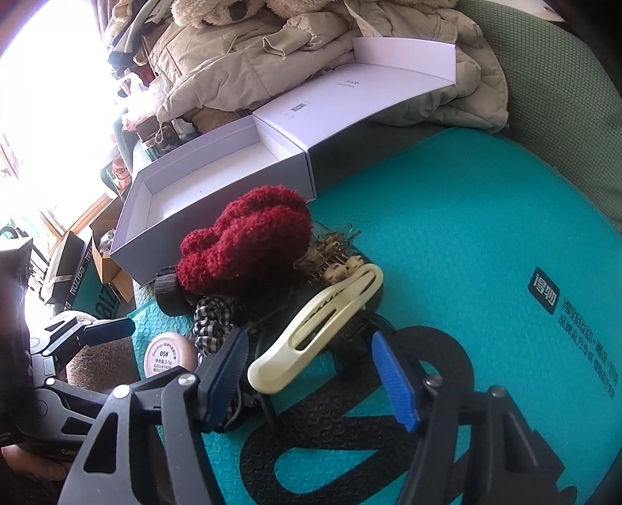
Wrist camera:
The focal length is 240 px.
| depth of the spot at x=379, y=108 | 19.5 cm. |
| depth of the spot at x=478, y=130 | 30.4 cm. |
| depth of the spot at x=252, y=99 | 32.3 cm. |
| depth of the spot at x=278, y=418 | 13.1 cm. |
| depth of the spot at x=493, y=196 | 20.7 cm. |
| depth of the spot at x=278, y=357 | 12.3 cm. |
